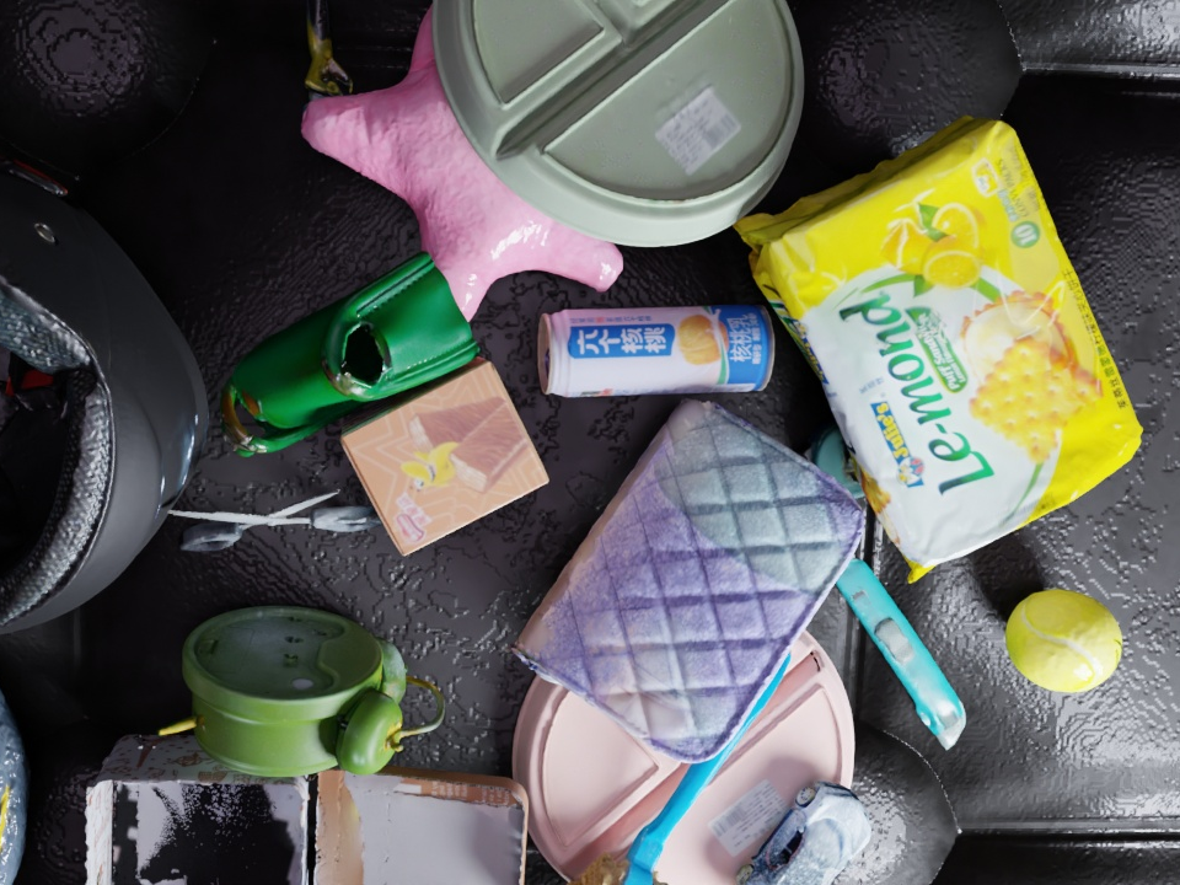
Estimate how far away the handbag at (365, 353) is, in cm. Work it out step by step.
Edges: (223, 424), (456, 302)
Real size ≈ 14.7 cm
Size in the image = √((456 - 223)² + (424 - 302)²) = 263 px
Focal length ≈ 1130 px
Distance = focal length × real size / size in the image = 1130 × 14.7 / 263 = 63.2 cm
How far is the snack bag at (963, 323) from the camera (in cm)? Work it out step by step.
Edges: (869, 172), (1037, 520)
Real size ≈ 22.8 cm
Size in the image = √((1037 - 869)² + (520 - 172)²) = 386 px
Distance = focal length × real size / size in the image = 1130 × 22.8 / 386 = 66.7 cm
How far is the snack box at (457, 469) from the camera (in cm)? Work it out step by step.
Edges: (367, 498), (521, 419)
Real size ≈ 10.2 cm
Size in the image = √((521 - 367)² + (498 - 419)²) = 173 px
Distance = focal length × real size / size in the image = 1130 × 10.2 / 173 = 66.6 cm
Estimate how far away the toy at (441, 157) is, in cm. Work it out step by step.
Edges: (418, 30), (617, 279)
Real size ≈ 18.5 cm
Size in the image = √((617 - 418)² + (279 - 30)²) = 319 px
Distance = focal length × real size / size in the image = 1130 × 18.5 / 319 = 65.5 cm
